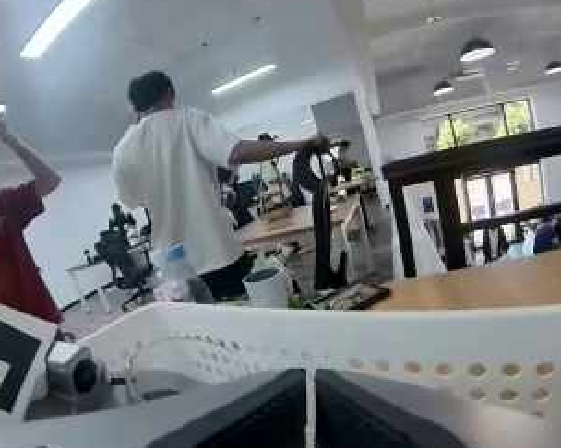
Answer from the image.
**Question:** Which has more distance from the camera: pixel 172,8 or pixel 355,122? Reply in plain English.
**Answer:** Pixel 355,122 is farther.

**Question:** Which is more close to camera, pixel 333,334 or pixel 401,124? Reply in plain English.
**Answer:** Pixel 333,334 sits closer.

**Question:** Give me the range from the camera to pixel 449,318. Reply in plain English.
**Answer:** About 0.4 ft from the camera.

